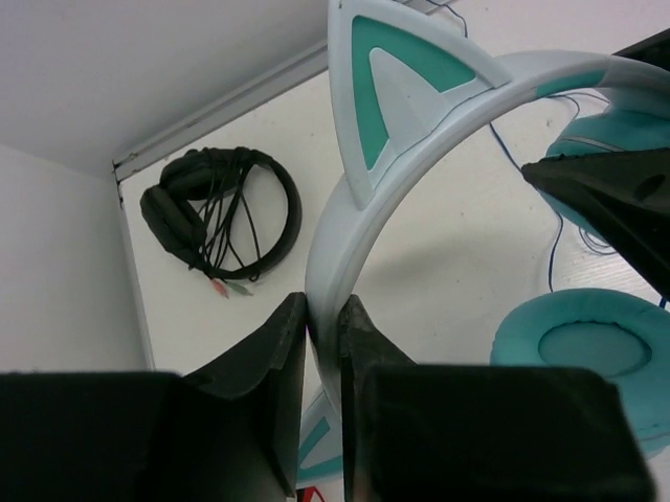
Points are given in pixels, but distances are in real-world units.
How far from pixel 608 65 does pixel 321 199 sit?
389mm

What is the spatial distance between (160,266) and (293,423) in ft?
1.69

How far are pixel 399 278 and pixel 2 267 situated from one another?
0.50 meters

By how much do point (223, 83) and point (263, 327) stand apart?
1.840 ft

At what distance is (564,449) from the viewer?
0.03 m

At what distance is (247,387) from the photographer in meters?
0.07

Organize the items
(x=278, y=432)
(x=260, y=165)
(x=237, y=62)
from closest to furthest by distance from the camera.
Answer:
1. (x=278, y=432)
2. (x=260, y=165)
3. (x=237, y=62)

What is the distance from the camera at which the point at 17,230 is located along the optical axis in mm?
550

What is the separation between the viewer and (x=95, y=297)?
625 mm

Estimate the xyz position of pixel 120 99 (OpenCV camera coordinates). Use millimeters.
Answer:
(-301, -218, 561)

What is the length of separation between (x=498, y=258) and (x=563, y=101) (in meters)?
0.17

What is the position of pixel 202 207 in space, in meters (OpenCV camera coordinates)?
(-0.172, -0.062, 0.518)

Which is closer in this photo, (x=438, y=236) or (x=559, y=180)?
(x=559, y=180)

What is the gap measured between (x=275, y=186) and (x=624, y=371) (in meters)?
0.42

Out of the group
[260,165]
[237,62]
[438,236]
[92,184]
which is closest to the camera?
[438,236]

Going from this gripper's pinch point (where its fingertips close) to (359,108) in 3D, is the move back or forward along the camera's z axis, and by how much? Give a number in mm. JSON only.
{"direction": "back", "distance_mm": 44}

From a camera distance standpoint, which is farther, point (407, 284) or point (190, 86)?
point (190, 86)

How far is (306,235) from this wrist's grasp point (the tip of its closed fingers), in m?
0.35

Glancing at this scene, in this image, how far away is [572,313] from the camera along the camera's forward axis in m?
0.20

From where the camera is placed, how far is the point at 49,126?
56.9cm

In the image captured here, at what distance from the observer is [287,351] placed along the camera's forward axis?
0.09 m

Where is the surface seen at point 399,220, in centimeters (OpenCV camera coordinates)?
(6.9, -4.1, 45.8)

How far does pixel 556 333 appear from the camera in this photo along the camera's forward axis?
7.85 inches

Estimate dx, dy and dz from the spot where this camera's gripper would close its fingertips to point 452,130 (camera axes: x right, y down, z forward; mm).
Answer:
(36, -50, -42)

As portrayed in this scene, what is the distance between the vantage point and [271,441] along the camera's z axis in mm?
74

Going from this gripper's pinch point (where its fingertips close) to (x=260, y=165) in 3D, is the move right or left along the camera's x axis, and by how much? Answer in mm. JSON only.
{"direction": "left", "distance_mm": 91}

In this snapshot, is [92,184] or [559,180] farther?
[92,184]
